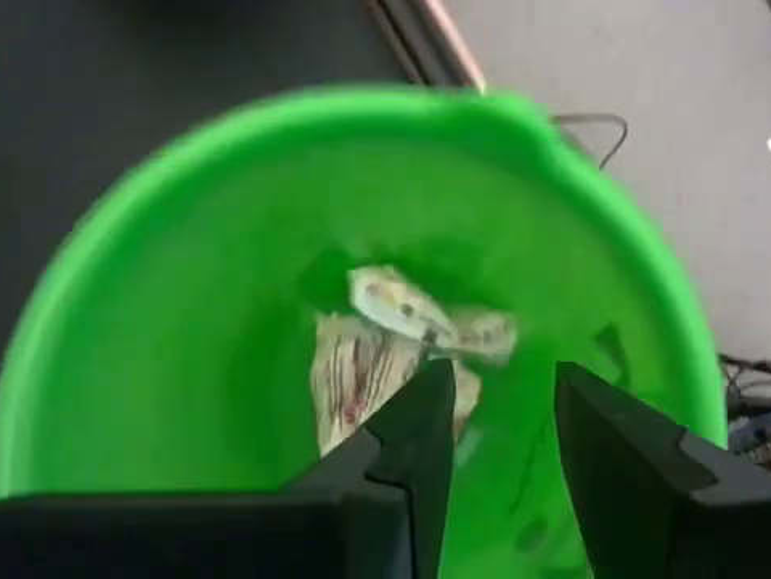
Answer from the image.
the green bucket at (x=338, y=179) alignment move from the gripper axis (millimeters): 46 left, then 33 up
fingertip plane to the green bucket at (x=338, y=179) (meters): 0.057
